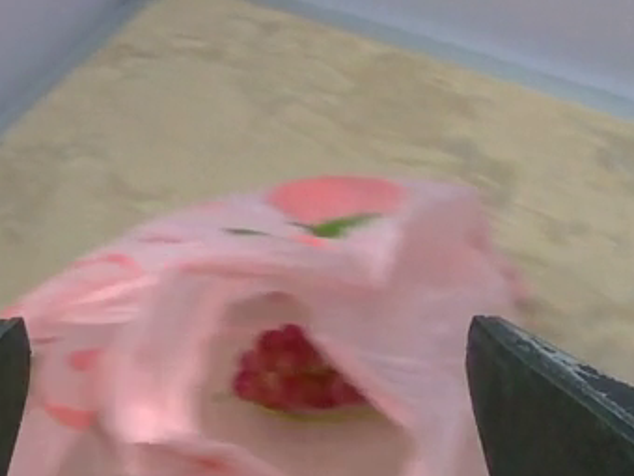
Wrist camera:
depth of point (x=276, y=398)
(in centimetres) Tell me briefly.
Seen from the camera, point (x=276, y=398) lies at a depth of 51 centimetres.
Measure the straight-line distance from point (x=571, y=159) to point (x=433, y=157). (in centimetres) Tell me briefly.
The Euclidean distance from point (x=571, y=159) to point (x=433, y=157) measures 10 centimetres.
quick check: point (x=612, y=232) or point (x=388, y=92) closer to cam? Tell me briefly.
Of point (x=388, y=92) and point (x=612, y=232), the one nearer the lens is point (x=612, y=232).
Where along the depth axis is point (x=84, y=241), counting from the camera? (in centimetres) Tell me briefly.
Relative to the camera, point (x=84, y=241) sits at a depth of 65 centimetres.
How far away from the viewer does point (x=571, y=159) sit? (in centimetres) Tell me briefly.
The estimated depth of point (x=571, y=159) from the camera is 61 centimetres.
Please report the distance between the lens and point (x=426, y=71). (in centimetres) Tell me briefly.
Measured from the camera, point (x=426, y=71) is 69 centimetres away.
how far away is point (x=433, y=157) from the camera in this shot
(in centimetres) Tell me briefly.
The estimated depth of point (x=433, y=157) from the camera is 63 centimetres.
